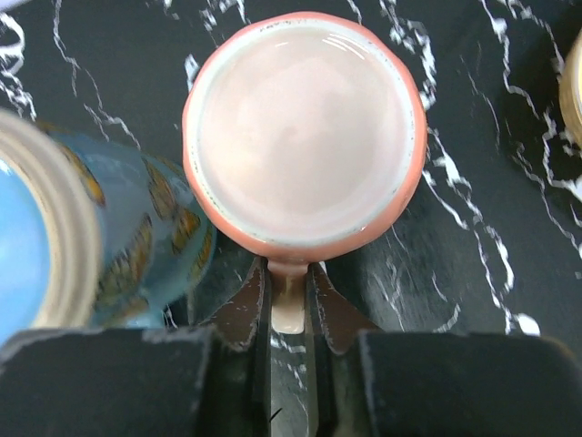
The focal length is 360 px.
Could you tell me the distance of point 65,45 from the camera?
0.208 meters

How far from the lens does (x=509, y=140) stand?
0.190 meters

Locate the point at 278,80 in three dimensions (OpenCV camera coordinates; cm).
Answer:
(-0.5, -4.5, 11.4)

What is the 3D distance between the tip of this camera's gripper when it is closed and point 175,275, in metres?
0.050

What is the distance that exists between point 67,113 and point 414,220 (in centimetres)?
21.1

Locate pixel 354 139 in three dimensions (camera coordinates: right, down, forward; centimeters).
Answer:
(1.9, -2.6, 11.2)

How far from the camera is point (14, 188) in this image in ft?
0.297

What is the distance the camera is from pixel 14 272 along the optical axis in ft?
0.309

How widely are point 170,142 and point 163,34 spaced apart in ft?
0.205

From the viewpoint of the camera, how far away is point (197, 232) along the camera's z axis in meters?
0.170

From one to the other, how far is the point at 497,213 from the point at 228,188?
0.500 feet

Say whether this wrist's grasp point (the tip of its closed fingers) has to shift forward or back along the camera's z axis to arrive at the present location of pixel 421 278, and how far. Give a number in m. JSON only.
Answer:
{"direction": "forward", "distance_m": 0.047}

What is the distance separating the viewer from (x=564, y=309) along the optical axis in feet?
0.627

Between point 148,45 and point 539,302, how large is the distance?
263 mm

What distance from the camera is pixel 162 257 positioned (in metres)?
0.135

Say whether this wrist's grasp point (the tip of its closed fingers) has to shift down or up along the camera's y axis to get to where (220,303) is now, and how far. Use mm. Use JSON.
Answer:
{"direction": "down", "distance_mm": 28}

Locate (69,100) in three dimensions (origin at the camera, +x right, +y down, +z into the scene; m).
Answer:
(-0.134, -0.072, 0.209)

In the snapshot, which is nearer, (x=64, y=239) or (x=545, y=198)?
(x=64, y=239)

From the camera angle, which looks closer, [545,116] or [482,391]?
[482,391]

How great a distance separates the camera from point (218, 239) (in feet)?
0.673

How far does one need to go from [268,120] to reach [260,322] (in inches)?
2.50

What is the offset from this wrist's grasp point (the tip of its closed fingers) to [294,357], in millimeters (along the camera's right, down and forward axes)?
(1, 58, 55)

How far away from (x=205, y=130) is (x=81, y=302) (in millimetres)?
62

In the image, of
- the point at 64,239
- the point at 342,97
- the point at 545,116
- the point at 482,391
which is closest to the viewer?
the point at 482,391

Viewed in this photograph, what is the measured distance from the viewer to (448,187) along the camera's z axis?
0.194 meters

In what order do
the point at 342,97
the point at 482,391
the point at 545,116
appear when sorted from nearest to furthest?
the point at 482,391 < the point at 342,97 < the point at 545,116

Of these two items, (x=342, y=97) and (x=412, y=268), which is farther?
(x=412, y=268)
